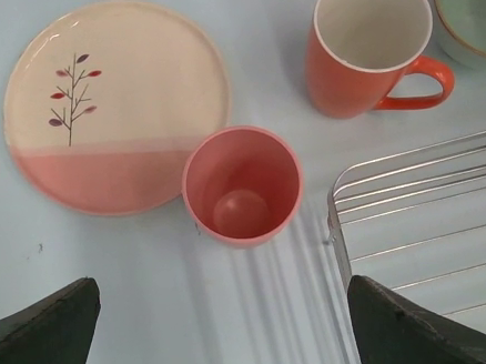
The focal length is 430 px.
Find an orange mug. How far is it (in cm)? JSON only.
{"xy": [372, 24], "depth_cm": 34.0}
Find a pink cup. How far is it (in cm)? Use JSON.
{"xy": [243, 174], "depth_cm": 35.5}
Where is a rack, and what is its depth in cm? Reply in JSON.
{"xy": [463, 224], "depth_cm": 37.6}
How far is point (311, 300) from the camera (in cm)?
37.0
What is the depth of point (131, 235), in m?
0.383
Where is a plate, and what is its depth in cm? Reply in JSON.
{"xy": [118, 89], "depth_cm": 40.1}
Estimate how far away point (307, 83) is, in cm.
37.0
